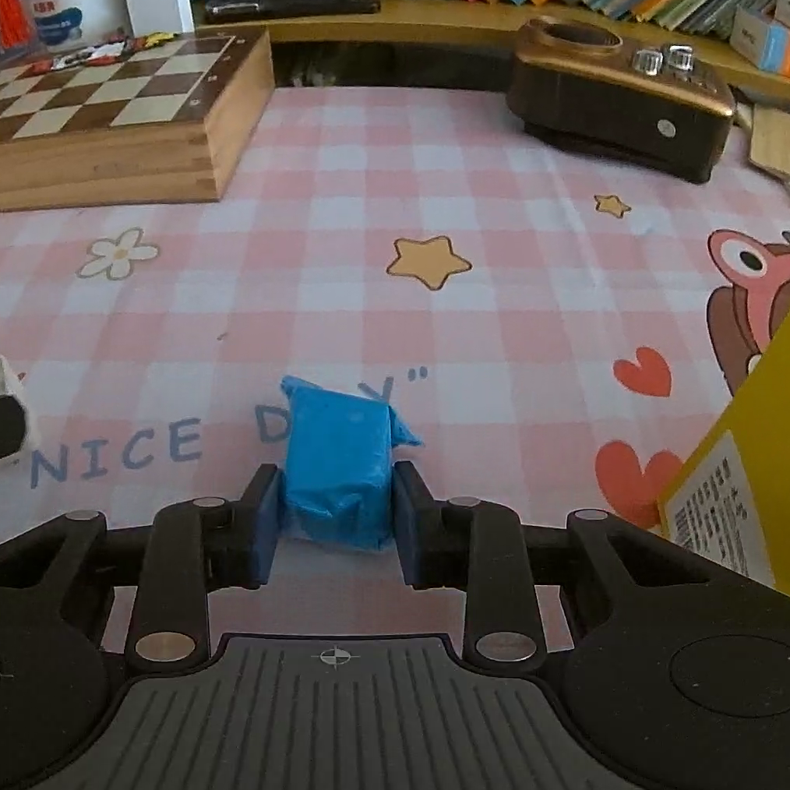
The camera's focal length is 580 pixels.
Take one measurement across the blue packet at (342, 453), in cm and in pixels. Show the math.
Actual size ≈ 3.8 cm
Endpoints: (325, 543), (355, 394)
Size in pixels = sqrt((355 - 325)^2 + (543 - 394)^2) = 152 px
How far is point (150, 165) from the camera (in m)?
0.267
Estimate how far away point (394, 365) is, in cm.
20.7
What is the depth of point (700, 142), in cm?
26.6
